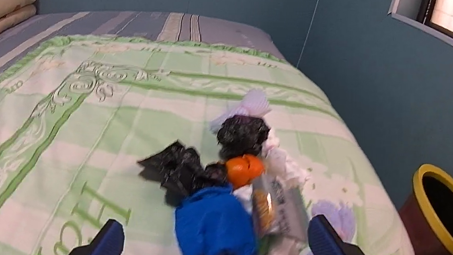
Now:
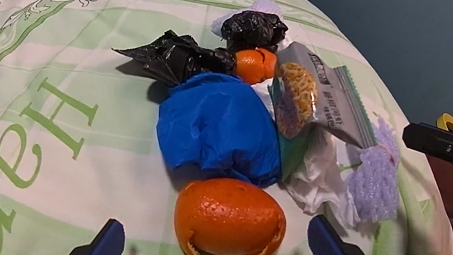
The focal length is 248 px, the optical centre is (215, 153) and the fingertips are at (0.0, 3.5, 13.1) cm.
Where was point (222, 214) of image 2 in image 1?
out of view
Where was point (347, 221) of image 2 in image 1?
out of view
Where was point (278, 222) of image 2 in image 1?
out of view
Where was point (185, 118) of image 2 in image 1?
[193, 227]
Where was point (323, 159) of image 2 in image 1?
[283, 248]
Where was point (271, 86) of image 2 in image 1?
[251, 195]
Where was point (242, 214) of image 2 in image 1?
out of view
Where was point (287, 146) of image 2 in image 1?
[258, 241]
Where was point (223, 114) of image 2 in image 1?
[217, 225]
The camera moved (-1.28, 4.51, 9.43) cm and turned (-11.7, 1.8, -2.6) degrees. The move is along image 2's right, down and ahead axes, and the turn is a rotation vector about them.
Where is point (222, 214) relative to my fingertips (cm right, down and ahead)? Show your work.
In image 1: out of view, so can't triangulate
Depth: about 11.9 cm
Right of the camera = (x - centre x) * depth / focal length = (222 - 215) * 11.9 / 248 = 0.3 cm
Down from the camera = (y - centre y) * depth / focal length = (214 - 153) * 11.9 / 248 = 2.9 cm
From the fingertips = (right, down, depth) - fingertips = (0.3, 2.9, 11.9) - (0.0, 3.5, 13.1) = (0.3, -0.6, -1.2) cm
If I closed now, would that point be between the fingertips? yes
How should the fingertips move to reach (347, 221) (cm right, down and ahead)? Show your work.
In image 1: out of view, so can't triangulate
Depth: about 14.5 cm
Right of the camera: about 8.8 cm
Down from the camera: about 4.6 cm
From the fingertips = (right, down, depth) - fingertips = (8.8, 4.6, 14.5) - (0.0, 3.5, 13.1) = (8.8, 1.1, 1.4) cm
If I closed now, would that point be between the fingertips? no
